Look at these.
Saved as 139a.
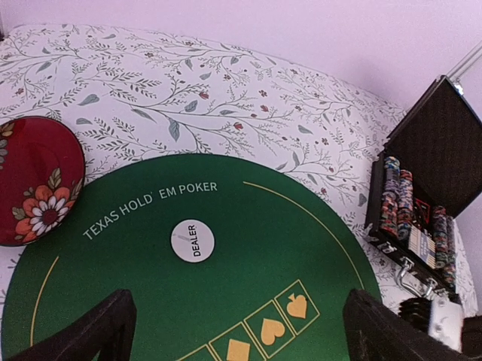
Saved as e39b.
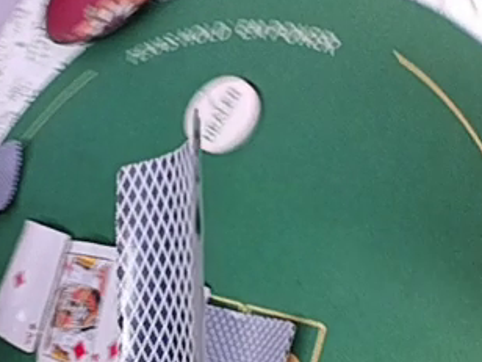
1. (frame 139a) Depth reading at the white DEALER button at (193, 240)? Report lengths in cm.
About 26.4 centimeters from the camera.
